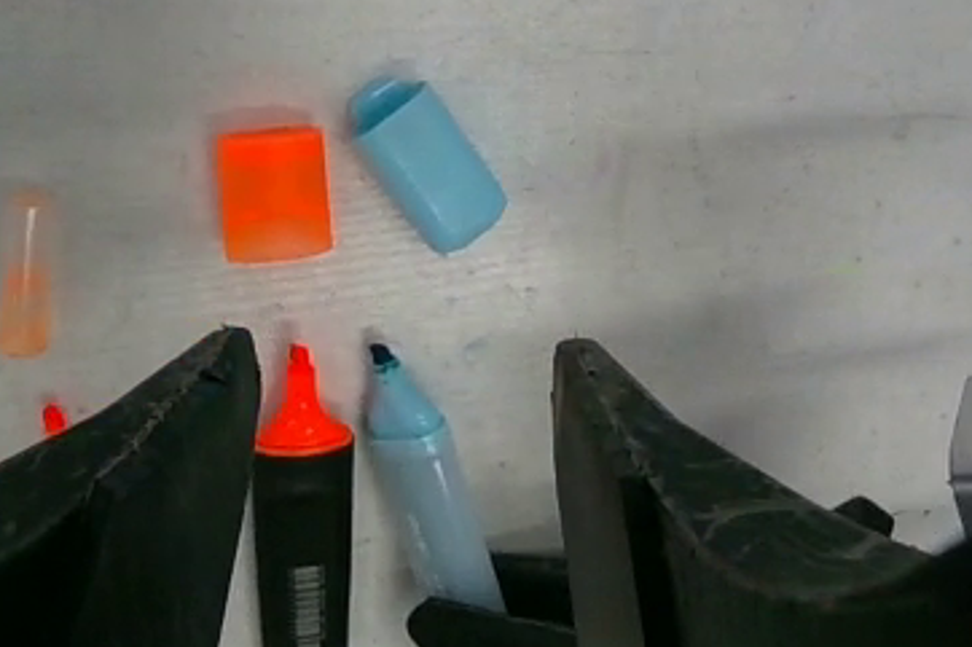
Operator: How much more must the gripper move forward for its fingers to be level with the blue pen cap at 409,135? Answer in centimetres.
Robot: Roughly 10.0 centimetres.
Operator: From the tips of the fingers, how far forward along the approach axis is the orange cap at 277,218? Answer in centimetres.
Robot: I'd say 8.6 centimetres.
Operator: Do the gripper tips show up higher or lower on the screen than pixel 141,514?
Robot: In the picture, the gripper tips appear higher than pixel 141,514.
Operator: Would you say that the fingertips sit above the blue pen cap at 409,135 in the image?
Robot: No.
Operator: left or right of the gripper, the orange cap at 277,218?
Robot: Left, I think.
